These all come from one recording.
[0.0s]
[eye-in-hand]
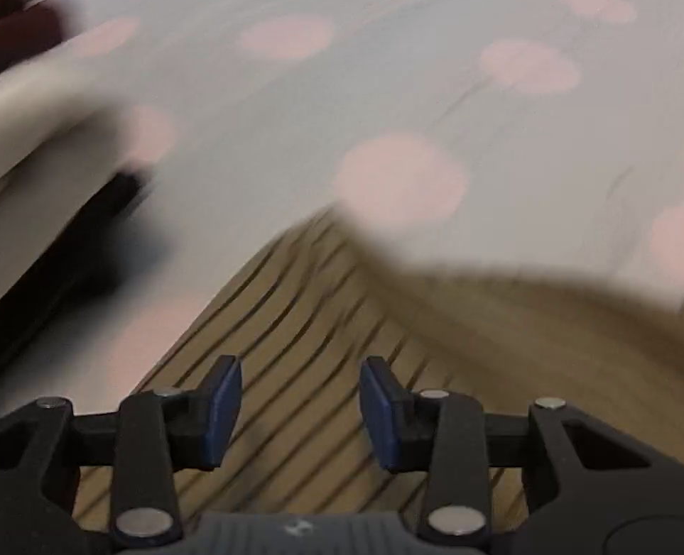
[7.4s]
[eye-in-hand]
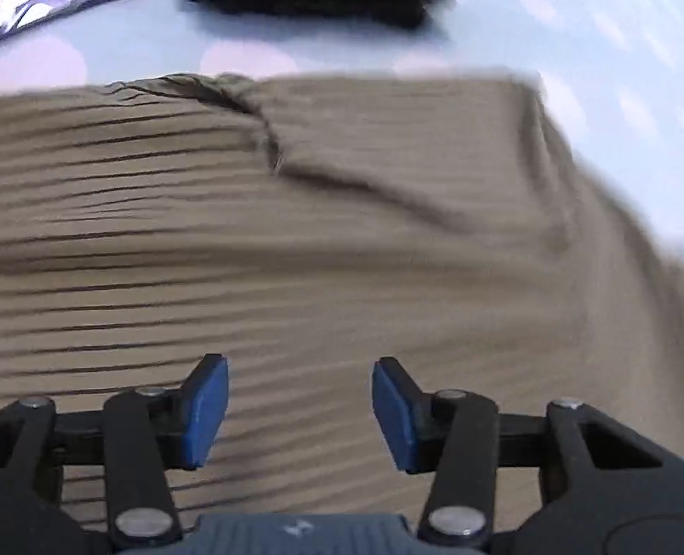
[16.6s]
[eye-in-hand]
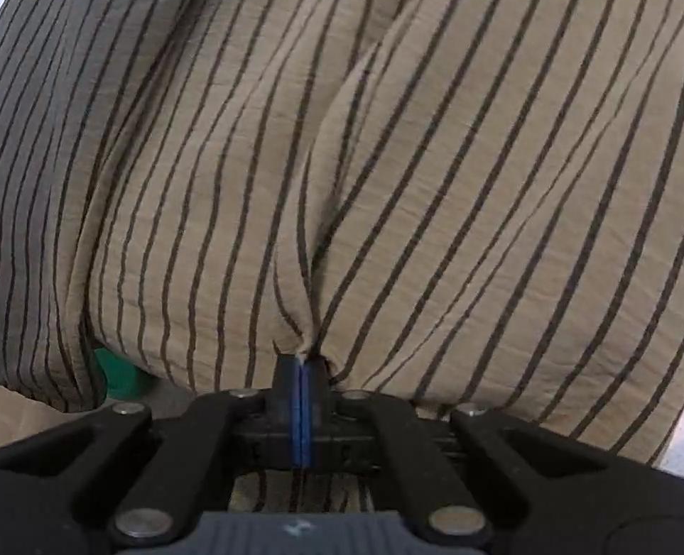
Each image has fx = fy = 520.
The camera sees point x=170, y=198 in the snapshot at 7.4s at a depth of 27.7 cm.
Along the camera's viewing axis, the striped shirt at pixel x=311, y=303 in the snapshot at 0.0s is 23.4 cm out.
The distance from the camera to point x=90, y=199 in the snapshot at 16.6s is 19.3 cm.
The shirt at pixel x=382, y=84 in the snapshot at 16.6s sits 15.4 cm from the camera.
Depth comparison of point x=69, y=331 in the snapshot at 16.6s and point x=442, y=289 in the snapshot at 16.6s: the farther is point x=69, y=331 in the snapshot at 16.6s.
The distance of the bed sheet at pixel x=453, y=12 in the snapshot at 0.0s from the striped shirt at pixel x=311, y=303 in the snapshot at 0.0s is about 30.9 cm.
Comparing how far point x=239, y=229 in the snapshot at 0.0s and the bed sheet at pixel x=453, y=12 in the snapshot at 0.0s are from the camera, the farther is the bed sheet at pixel x=453, y=12 in the snapshot at 0.0s.
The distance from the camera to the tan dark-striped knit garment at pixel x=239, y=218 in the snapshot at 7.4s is 28.8 cm.
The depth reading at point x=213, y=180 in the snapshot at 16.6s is 17.2 cm.
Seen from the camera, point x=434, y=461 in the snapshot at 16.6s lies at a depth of 7.5 cm.
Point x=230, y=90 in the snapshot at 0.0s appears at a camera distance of 36.2 cm.
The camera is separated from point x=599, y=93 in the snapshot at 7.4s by 49.9 cm.
